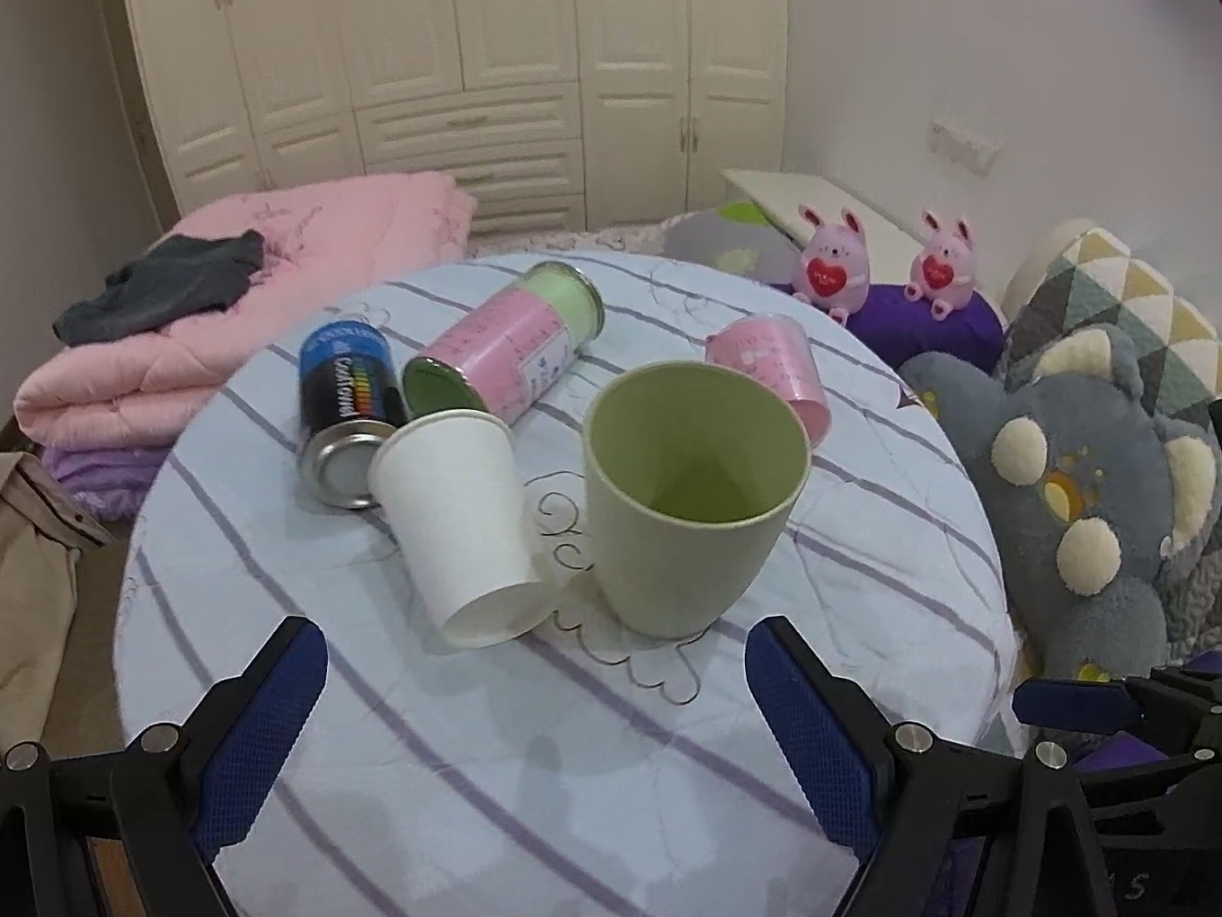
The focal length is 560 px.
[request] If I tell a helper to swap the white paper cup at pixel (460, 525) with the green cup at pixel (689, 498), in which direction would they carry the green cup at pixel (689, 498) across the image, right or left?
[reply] Left
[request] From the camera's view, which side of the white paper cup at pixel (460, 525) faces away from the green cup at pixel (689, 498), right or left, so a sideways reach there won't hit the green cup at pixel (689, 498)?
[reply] Left
